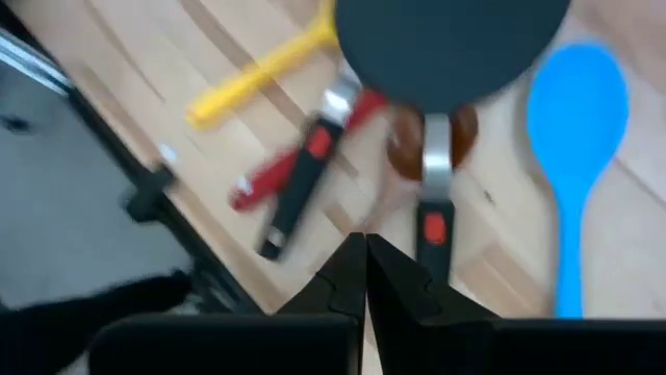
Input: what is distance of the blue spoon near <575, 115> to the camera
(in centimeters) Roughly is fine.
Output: It's 21 cm away.
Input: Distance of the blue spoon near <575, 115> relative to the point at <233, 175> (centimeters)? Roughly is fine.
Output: Best guess: 26 cm.
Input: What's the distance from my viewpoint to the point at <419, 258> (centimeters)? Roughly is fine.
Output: Close to 23 cm.
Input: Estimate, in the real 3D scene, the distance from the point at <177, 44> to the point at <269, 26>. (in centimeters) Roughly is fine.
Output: That's roughly 9 cm.
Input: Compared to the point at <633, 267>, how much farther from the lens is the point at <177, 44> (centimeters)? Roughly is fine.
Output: The point at <177, 44> sits 8 cm further back.
